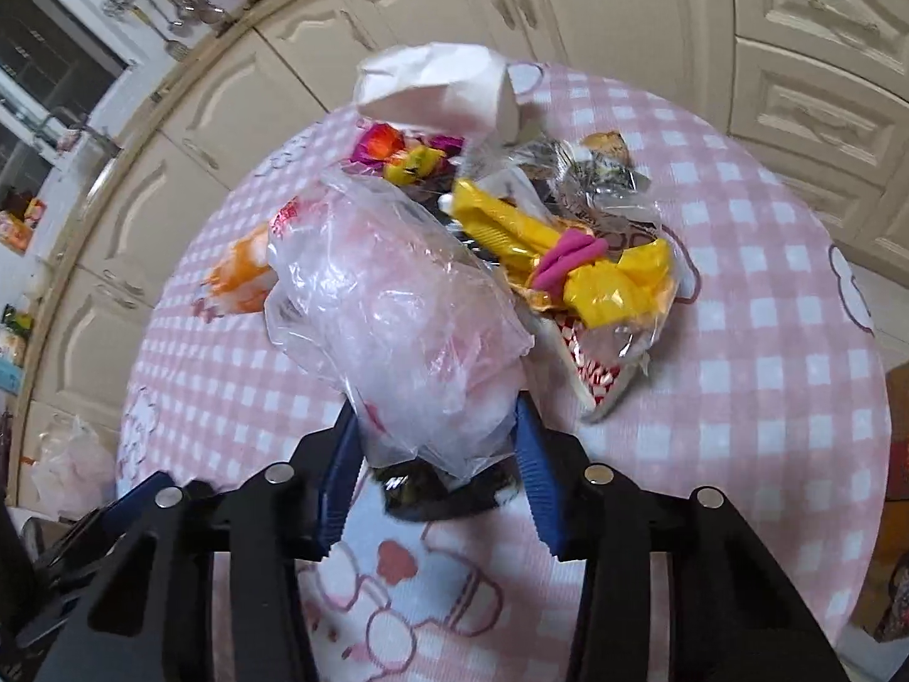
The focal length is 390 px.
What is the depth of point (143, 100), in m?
1.047
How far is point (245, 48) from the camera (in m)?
0.880
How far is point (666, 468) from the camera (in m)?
0.110
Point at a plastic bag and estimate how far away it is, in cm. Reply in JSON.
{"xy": [380, 304], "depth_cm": 10.6}
